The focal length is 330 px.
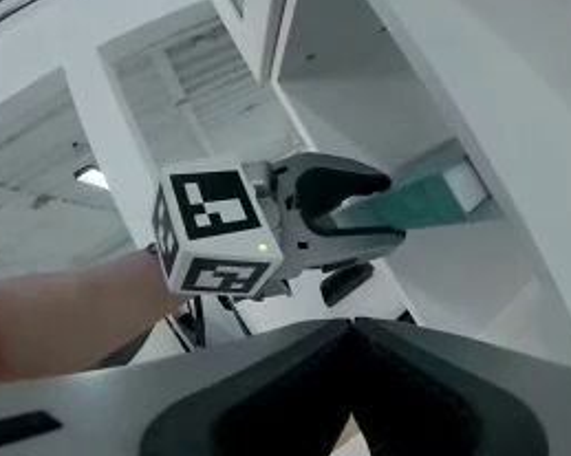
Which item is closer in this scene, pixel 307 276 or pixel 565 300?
pixel 565 300

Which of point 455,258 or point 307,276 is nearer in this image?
point 455,258

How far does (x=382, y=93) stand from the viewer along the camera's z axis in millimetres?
444

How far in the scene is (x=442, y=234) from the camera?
444mm

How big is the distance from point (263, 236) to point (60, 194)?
3898 millimetres

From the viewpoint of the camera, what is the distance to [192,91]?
8.937ft

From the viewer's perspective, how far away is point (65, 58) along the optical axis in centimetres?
153.5

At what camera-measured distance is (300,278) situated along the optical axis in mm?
893

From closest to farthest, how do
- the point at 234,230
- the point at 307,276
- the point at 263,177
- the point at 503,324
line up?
the point at 234,230 → the point at 263,177 → the point at 503,324 → the point at 307,276

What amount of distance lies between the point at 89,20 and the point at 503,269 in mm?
2161

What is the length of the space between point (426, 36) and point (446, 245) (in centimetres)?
34.6

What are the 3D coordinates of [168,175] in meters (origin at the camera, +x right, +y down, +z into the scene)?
(-0.080, -0.034, 0.226)

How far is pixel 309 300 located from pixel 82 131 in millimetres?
2687

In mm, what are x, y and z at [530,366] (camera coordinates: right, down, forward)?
(58, 38, 69)

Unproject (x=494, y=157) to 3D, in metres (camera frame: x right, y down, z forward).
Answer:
(0.124, -0.038, 0.169)

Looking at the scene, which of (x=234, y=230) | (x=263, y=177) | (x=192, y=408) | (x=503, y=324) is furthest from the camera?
(x=503, y=324)

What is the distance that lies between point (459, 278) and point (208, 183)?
38.6 cm

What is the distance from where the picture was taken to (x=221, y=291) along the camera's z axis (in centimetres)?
25.8

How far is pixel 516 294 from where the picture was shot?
1.500ft

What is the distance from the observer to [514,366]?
2.77 inches

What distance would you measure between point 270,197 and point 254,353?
17.9 cm

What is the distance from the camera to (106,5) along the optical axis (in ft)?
5.089

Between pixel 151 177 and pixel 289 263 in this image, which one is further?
pixel 151 177
